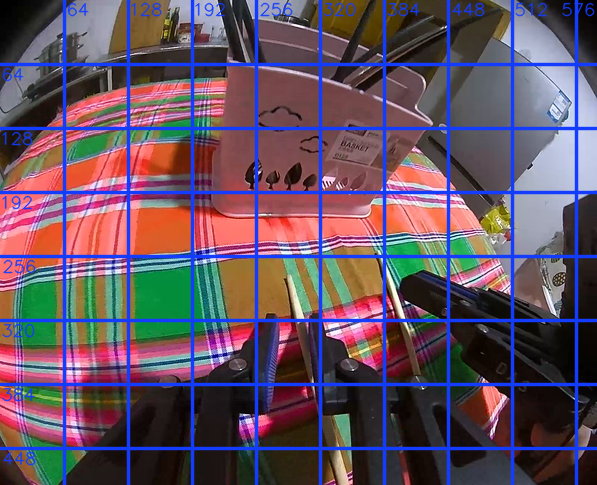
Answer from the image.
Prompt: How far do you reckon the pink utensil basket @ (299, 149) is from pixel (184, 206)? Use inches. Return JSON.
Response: {"estimate_in": 3.6}

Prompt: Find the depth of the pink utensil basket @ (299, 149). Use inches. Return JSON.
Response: {"estimate_in": 5.2}

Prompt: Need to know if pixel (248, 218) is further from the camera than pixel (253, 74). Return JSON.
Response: {"estimate": true}

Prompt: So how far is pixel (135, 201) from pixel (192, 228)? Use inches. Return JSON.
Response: {"estimate_in": 2.2}

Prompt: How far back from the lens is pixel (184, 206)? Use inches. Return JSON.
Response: {"estimate_in": 6.1}

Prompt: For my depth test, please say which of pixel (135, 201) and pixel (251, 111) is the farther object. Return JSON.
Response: {"estimate": "pixel (135, 201)"}

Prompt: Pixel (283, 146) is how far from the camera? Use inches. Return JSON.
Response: {"estimate_in": 5.0}

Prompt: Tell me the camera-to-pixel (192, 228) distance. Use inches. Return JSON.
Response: {"estimate_in": 5.8}

